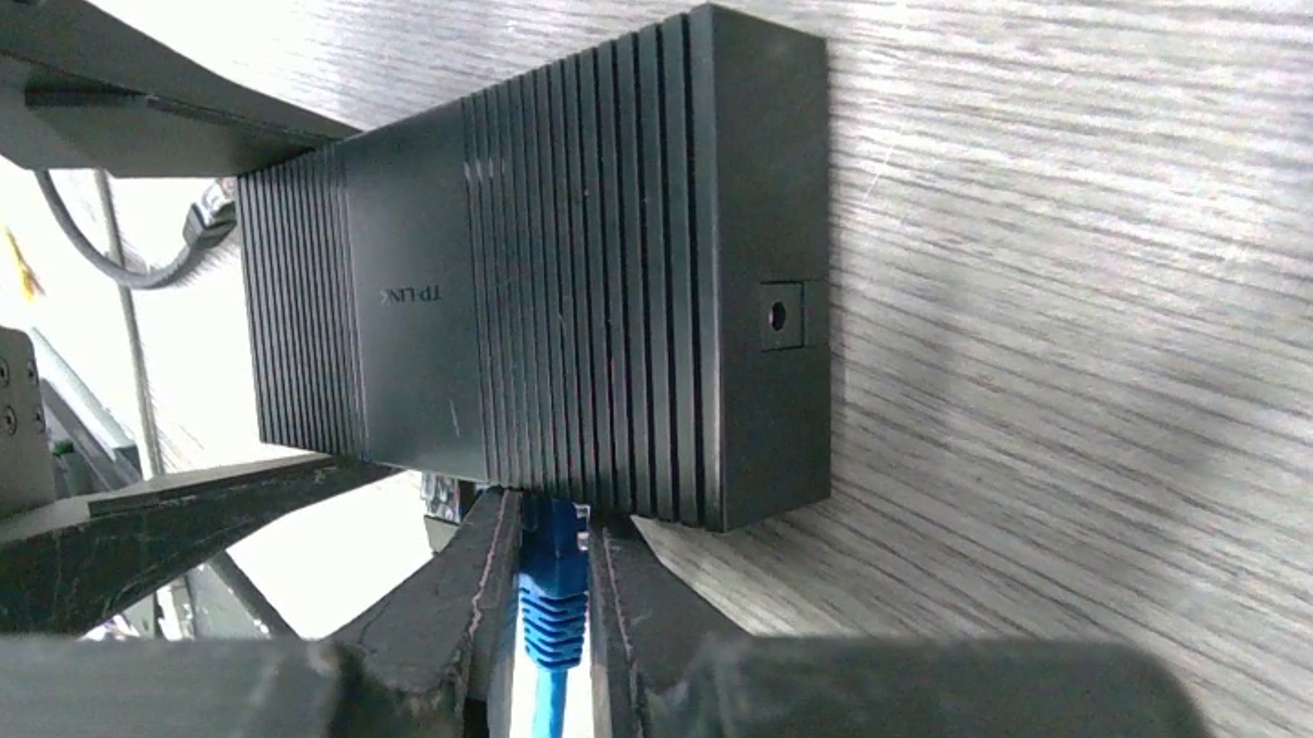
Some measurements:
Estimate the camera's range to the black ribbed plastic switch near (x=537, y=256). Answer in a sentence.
The black ribbed plastic switch near (x=537, y=256) appears at a camera distance of 12.2 centimeters.
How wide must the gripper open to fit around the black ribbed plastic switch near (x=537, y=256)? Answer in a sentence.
In reality, the black ribbed plastic switch near (x=537, y=256) is 6.5 centimeters wide.
